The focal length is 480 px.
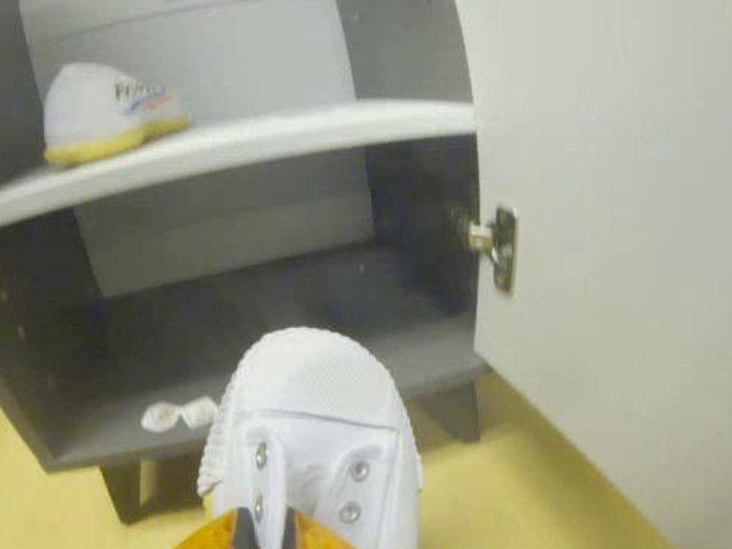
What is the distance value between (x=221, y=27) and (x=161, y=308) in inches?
14.44

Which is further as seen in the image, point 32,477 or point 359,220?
point 359,220

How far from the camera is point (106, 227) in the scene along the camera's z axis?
491 mm

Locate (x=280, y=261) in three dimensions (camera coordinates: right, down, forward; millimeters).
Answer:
(-106, -20, 593)

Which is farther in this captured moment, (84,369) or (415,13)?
(84,369)

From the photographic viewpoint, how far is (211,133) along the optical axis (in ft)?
0.975

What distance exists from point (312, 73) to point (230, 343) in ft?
1.128

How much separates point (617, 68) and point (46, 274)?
44.3 cm

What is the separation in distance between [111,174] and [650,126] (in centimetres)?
26.5

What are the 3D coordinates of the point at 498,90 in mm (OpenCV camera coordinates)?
(83, -126, 260)

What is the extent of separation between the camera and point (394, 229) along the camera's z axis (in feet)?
1.769

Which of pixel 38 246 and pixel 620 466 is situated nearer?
pixel 620 466

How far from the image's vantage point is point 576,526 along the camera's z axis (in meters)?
0.335

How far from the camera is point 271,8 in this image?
44.3cm

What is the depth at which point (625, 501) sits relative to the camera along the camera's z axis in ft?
1.154

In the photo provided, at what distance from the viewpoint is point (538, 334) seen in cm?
29.7

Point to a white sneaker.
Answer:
(318, 444)

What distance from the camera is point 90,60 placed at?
40.0 cm
